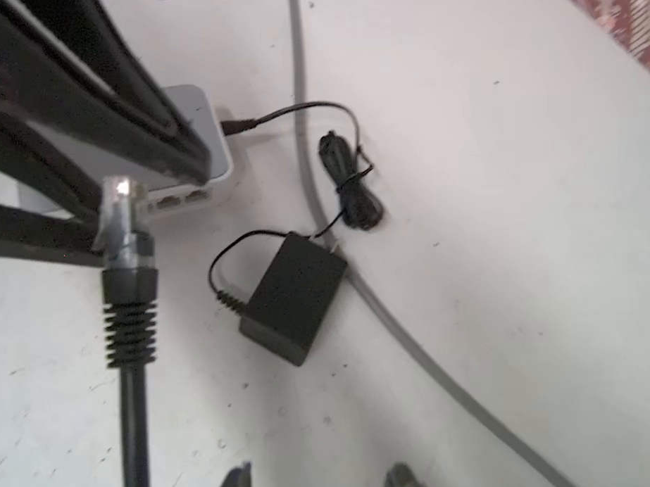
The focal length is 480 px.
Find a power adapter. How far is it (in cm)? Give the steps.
Pixel: (283, 314)
Edges: (265, 347), (322, 247)
Span in the image = √((322 − 265)² + (347 − 247)²) = 115 px
Physical span ≈ 5.2 cm
Depth = focal length × physical span / span in the image = 480 × 5.2 / 115 = 21.7 cm
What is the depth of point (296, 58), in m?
0.340
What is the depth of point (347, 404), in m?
0.227
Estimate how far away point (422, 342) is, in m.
0.251
